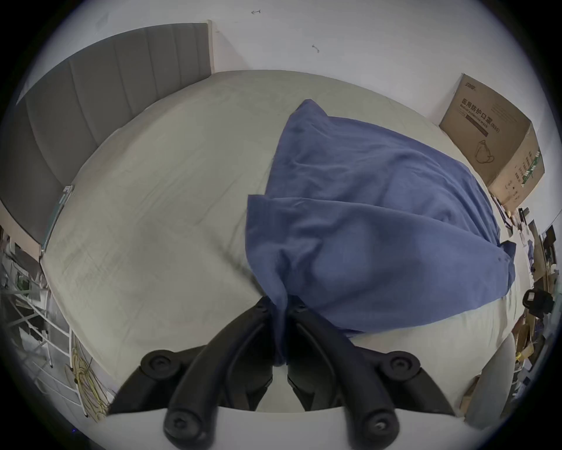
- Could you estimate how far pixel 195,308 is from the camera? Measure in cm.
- About 10.5 cm.
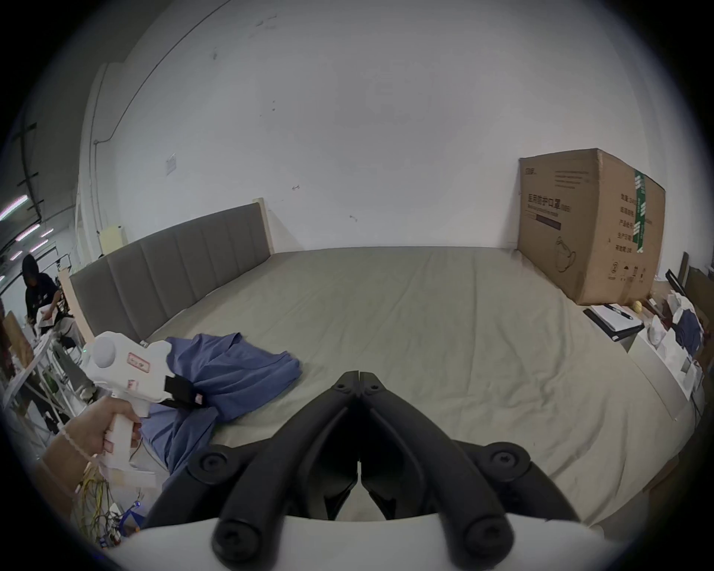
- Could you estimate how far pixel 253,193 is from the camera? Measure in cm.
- About 120.5 cm.
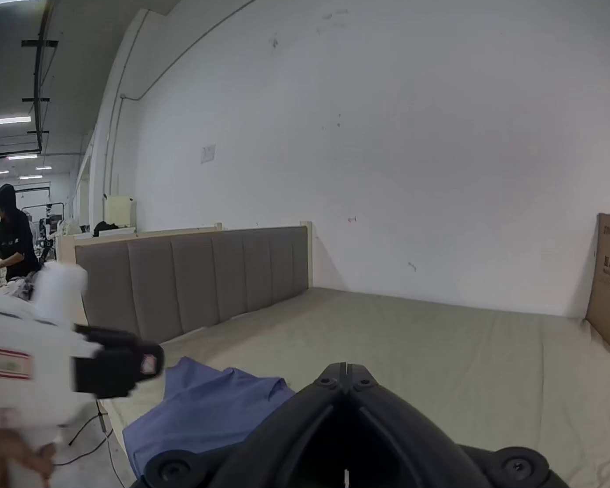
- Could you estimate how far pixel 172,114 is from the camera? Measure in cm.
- About 249.0 cm.
